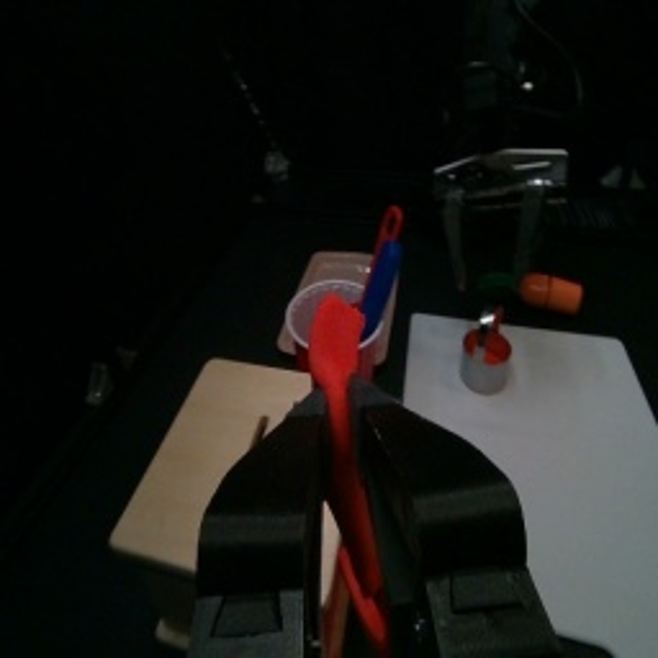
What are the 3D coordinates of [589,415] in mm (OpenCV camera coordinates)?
(297, 71, 457)

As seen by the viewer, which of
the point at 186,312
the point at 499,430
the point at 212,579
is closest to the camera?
the point at 212,579

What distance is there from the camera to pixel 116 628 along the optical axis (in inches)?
14.91

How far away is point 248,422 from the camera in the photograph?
13.63 inches

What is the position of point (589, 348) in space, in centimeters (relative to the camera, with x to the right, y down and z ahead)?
(34.0, 1.6, 52.3)

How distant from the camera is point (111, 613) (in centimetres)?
38.7

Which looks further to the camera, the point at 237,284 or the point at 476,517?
the point at 237,284

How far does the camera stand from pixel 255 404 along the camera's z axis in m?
0.359

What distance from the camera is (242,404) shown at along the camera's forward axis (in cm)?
36.0

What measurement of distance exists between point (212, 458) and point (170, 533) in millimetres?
53

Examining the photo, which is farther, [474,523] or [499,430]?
[499,430]

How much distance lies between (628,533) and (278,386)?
1.114 feet

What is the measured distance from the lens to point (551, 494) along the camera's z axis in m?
0.401

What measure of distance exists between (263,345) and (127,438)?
0.674 ft

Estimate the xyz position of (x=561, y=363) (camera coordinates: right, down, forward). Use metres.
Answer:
(0.294, 0.030, 0.509)

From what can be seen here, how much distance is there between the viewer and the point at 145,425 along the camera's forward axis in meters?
0.532

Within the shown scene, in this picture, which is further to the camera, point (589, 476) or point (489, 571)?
point (589, 476)

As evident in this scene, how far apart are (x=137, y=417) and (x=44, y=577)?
168mm

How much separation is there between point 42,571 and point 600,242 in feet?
2.828

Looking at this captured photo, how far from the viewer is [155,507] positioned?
0.300m

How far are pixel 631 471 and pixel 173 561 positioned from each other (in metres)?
0.438

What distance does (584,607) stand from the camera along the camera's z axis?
0.335 m

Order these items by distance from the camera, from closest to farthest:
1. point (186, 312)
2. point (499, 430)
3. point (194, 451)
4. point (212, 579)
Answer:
point (212, 579) < point (194, 451) < point (499, 430) < point (186, 312)
